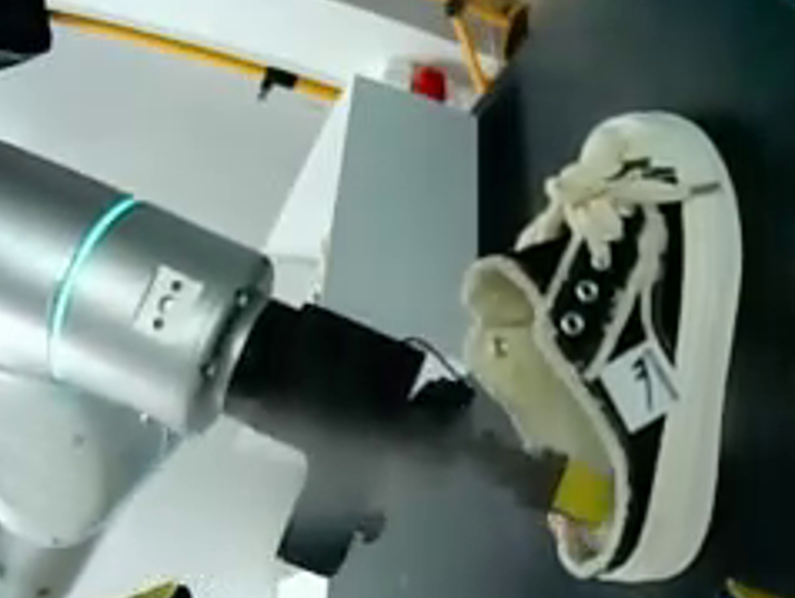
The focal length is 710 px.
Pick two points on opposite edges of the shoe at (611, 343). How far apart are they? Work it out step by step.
Actual span ≈ 13.3 cm
Opposite edges: (470, 327), (725, 357)
Span in the image = √((725 - 470)² + (357 - 327)²) = 257 px
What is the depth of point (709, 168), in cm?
35.1
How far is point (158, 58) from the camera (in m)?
2.002
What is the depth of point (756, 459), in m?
0.306
